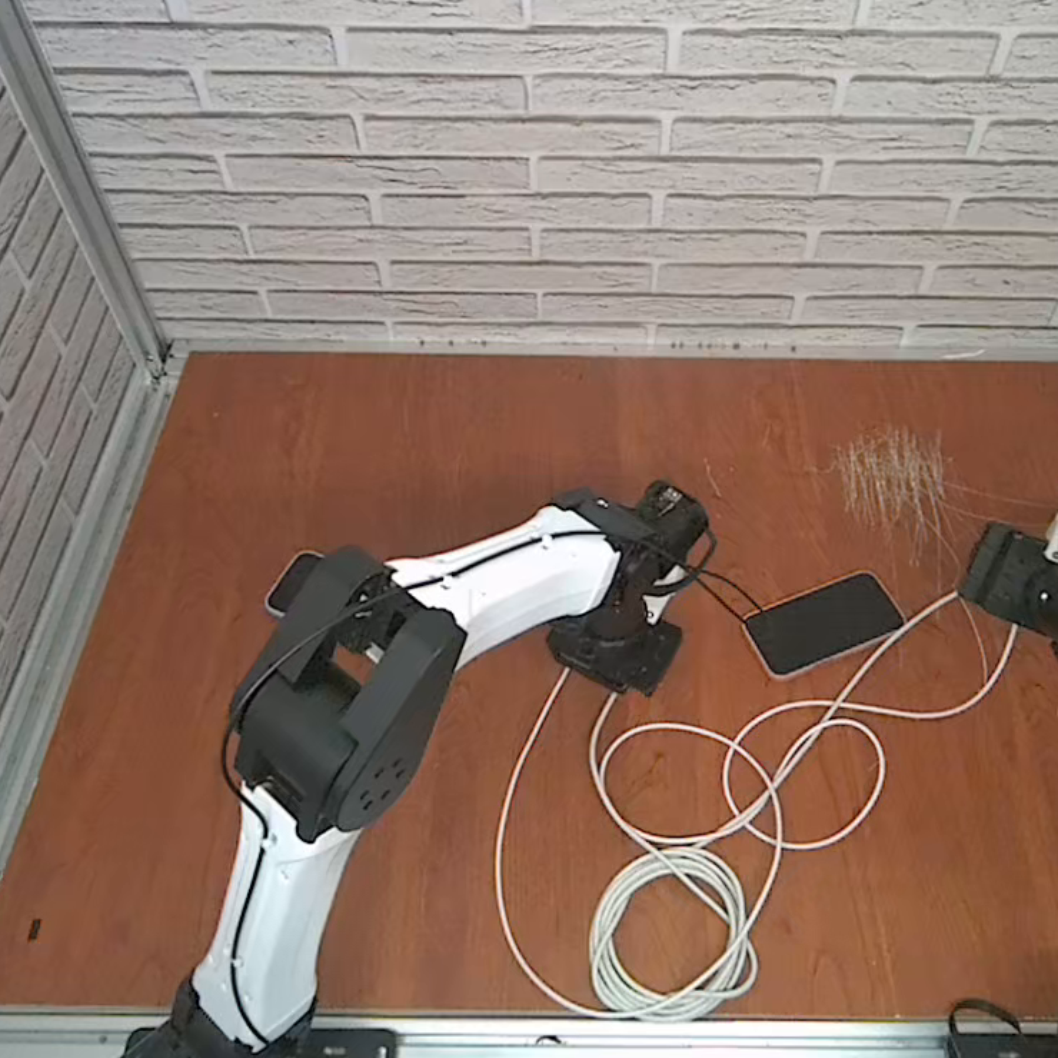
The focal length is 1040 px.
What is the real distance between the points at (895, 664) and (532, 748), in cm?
35.1
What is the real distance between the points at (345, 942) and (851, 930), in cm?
40.4
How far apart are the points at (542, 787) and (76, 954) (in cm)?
38.7
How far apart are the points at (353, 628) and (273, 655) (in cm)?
4.5
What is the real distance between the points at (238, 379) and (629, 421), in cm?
46.2
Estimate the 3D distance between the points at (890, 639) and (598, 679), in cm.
29.4
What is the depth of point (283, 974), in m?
0.627
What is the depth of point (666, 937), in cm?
82.6
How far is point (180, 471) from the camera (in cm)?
111.8
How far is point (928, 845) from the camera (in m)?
0.874
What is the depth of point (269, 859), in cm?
57.5
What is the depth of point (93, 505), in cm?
114.6
